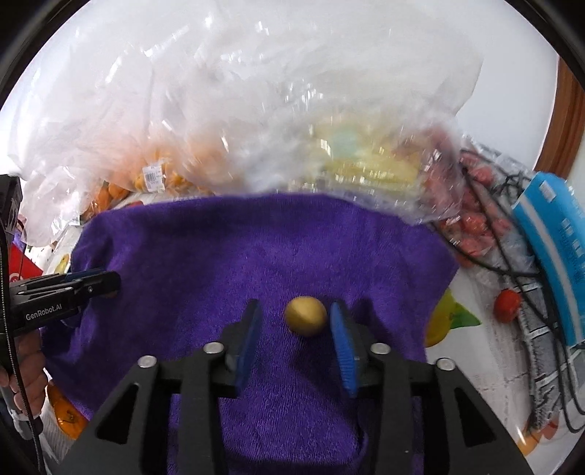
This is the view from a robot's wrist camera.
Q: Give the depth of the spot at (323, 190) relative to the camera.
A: 6.6in
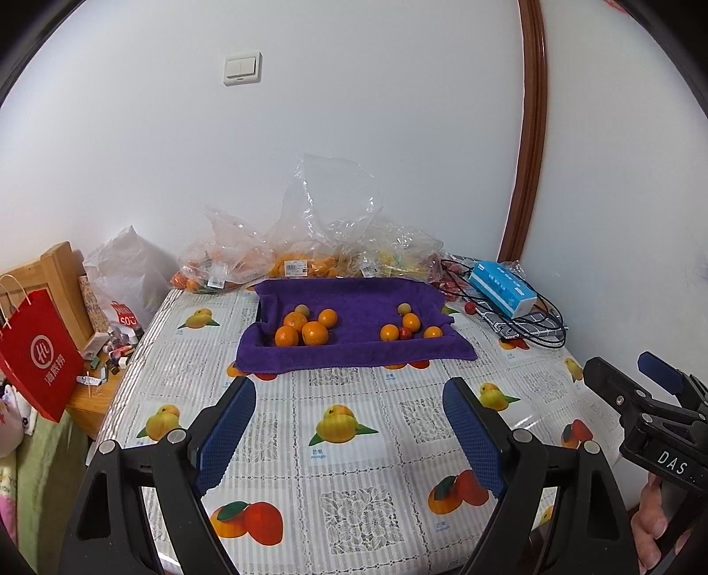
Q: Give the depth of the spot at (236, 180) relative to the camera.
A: 22.6in
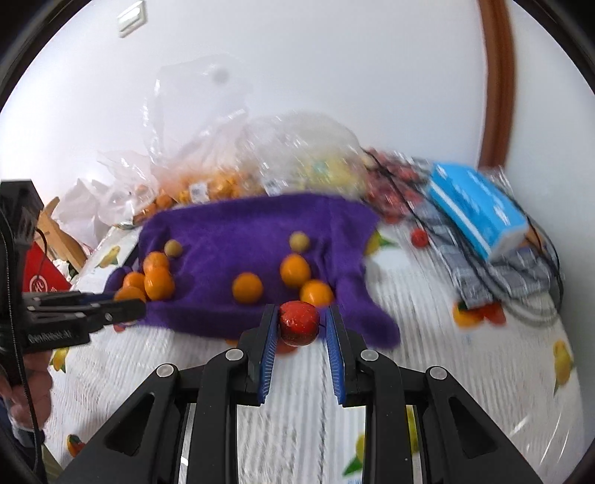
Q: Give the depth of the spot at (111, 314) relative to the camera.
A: 5.2in
